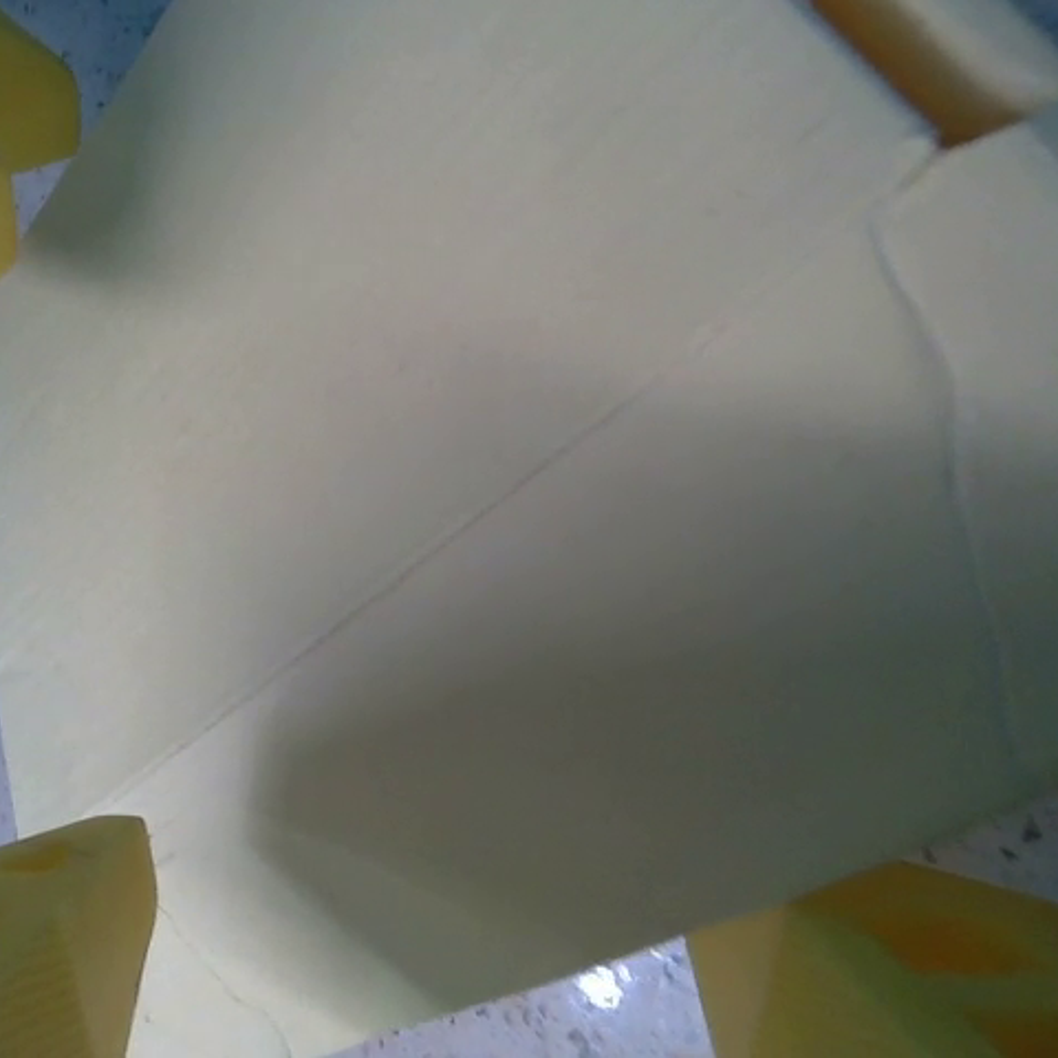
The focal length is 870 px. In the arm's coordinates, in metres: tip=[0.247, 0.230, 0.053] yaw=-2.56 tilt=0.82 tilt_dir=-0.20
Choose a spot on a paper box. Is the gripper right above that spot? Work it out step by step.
Paper box: at (532, 508)
Where the gripper would land: (415, 858)
Error right in the picture ≈ 0.019 m
Error up in the picture ≈ 0.036 m
Picture right, in the arm's axes = (cos(yaw), sin(yaw)) = (cos(-2.56), sin(-2.56)) = (-0.836, -0.549)
Picture up, in the arm's axes = (-sin(yaw), cos(yaw)) = (0.549, -0.836)
Move = error right × picture right + error up × picture up = 0.019 × (-0.836, -0.549) + 0.036 × (0.549, -0.836) = (0.004, -0.041) m
Target = tip + move = (0.247, 0.230) + (0.004, -0.041) = (0.251, 0.189) m
Distance to move = √(0.004² + (-0.041)²) = 0.041 m
Lined up (within 0.02 m)? 0.041 ≥ 0.02, so no
